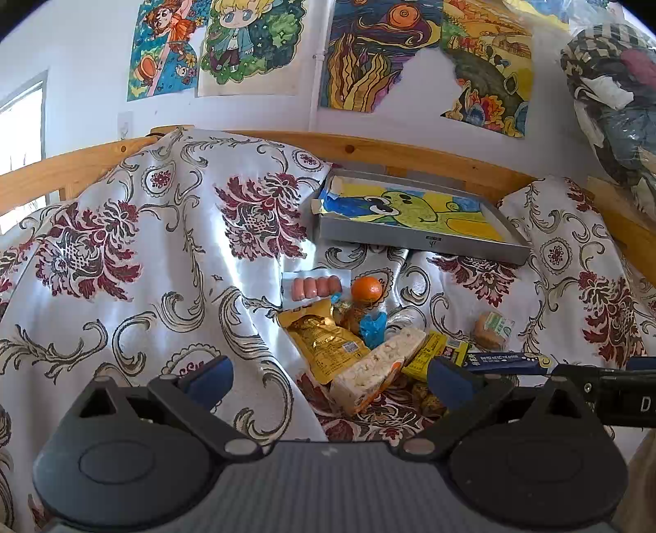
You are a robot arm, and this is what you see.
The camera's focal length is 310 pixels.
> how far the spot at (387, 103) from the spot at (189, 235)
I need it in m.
Around 0.551 metres.
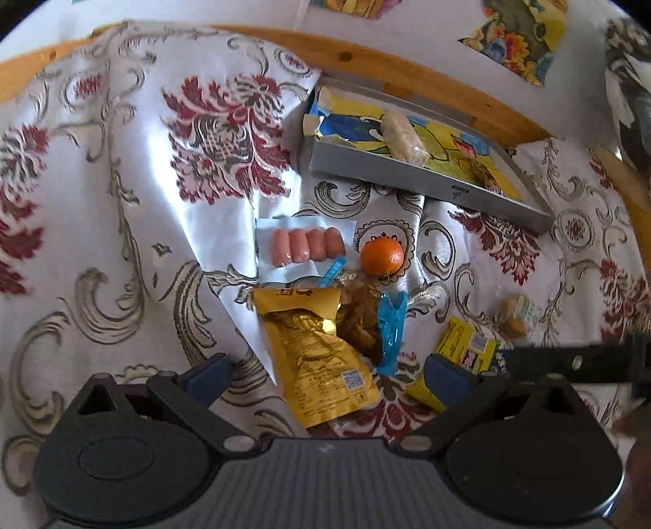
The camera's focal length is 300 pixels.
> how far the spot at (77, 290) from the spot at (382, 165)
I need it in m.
Around 0.287 metres.
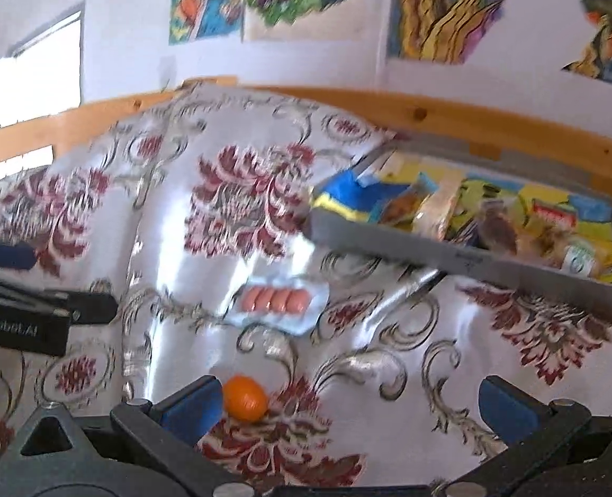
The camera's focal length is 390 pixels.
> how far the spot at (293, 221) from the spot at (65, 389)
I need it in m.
Around 0.290 metres.
